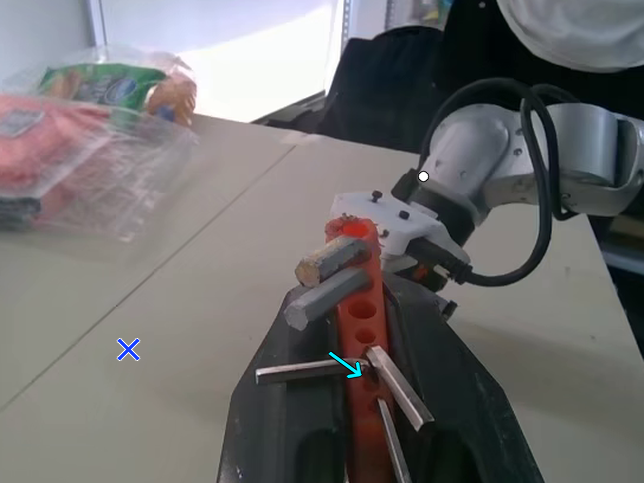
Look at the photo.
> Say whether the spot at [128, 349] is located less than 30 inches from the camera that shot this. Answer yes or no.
yes
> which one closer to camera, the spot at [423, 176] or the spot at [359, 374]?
The spot at [359, 374] is nearer the lens.
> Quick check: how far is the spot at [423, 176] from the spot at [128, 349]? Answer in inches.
~8.8 inches
